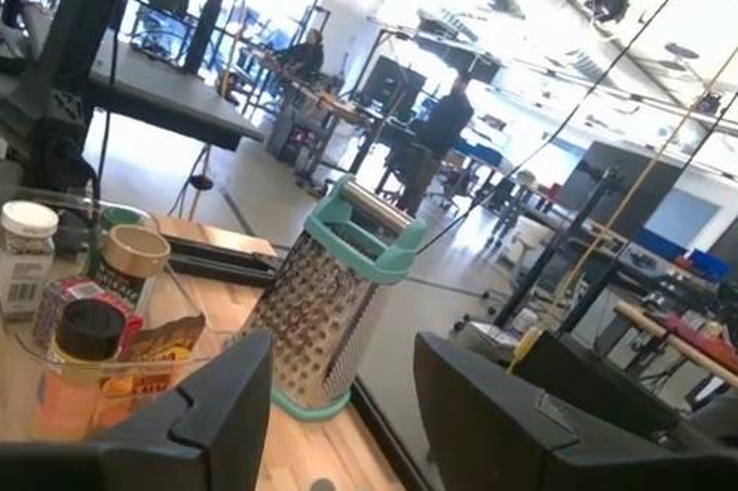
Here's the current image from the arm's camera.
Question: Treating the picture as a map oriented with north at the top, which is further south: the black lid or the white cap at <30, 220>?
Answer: the black lid

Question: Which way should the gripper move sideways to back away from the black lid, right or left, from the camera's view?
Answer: right

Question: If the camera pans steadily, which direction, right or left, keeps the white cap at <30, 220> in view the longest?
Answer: left

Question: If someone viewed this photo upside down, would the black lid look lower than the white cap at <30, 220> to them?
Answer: no

